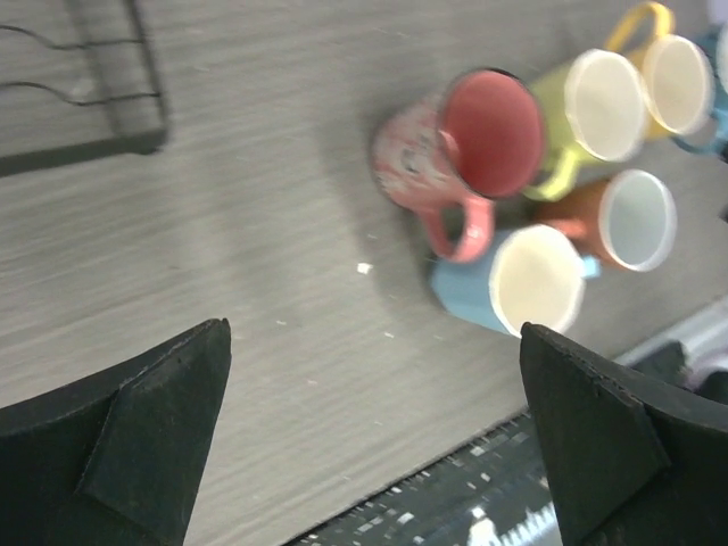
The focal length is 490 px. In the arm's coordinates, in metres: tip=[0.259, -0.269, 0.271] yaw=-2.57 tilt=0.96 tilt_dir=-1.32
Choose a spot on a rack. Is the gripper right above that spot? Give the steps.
Rack: pixel (32, 91)
Spot straight below the gripper: (244, 303)
Error right in the image ≈ -0.138 m
Error up in the image ≈ 0.142 m
Image right, in the arm's axes = (cos(yaw), sin(yaw)) = (cos(-2.57), sin(-2.57)) = (-0.841, -0.541)
Image up, in the arm's axes = (-sin(yaw), cos(yaw)) = (0.541, -0.841)
Move = error right · image right + error up · image up = -0.138 · (-0.841, -0.541) + 0.142 · (0.541, -0.841) = (0.193, -0.045) m
Goal = tip + move = (0.259, -0.269) + (0.193, -0.045) = (0.452, -0.314) m
Distance to move = √(0.193² + (-0.045)²) = 0.198 m
Lined up (within 0.02 m)? 0.198 ≥ 0.02, so no
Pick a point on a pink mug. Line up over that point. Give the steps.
Pink mug: pixel (447, 159)
Spot straight below the gripper: (244, 303)
Error right in the image ≈ 0.107 m
Error up in the image ≈ 0.095 m
Image right, in the arm's axes = (cos(yaw), sin(yaw)) = (cos(-2.57), sin(-2.57)) = (-0.841, -0.541)
Image up, in the arm's axes = (-sin(yaw), cos(yaw)) = (0.541, -0.841)
Move = error right · image right + error up · image up = 0.107 · (-0.841, -0.541) + 0.095 · (0.541, -0.841) = (-0.039, -0.138) m
Goal = tip + move = (0.259, -0.269) + (-0.039, -0.138) = (0.220, -0.407) m
Distance to move = √((-0.039)² + (-0.138)²) = 0.143 m
Lined up to begin with (within 0.02 m)? 0.143 ≥ 0.02, so no
